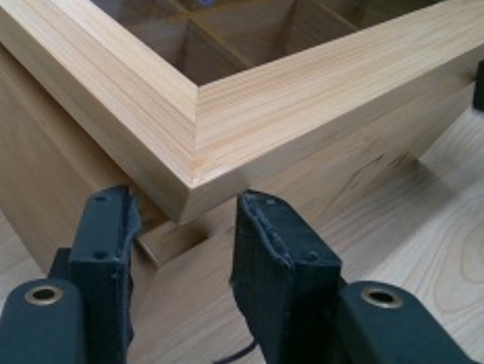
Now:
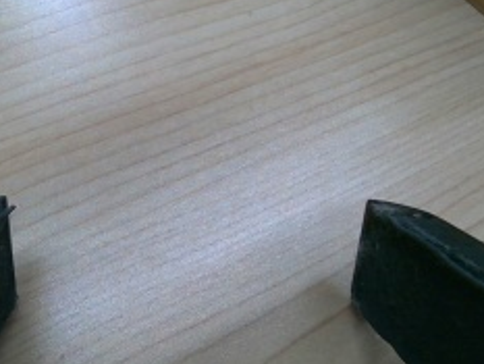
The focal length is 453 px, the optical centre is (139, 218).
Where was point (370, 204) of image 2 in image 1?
on the gripper
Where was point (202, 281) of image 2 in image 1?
out of view
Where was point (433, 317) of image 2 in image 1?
on the gripper
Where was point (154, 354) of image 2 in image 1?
out of view
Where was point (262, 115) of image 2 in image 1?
out of view
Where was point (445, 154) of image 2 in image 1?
out of view
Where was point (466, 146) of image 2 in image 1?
out of view
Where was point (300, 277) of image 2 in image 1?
out of view
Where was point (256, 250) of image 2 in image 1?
out of view
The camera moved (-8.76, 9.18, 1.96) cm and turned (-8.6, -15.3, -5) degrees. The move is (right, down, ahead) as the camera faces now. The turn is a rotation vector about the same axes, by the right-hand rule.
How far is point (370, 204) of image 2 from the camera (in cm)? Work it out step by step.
In image 1: it moves with the camera, so can't triangulate
Depth by eye ~ 8.6 cm
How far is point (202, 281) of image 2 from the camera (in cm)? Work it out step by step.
In image 1: out of view, so can't triangulate
Depth by eye ~ 10.7 cm
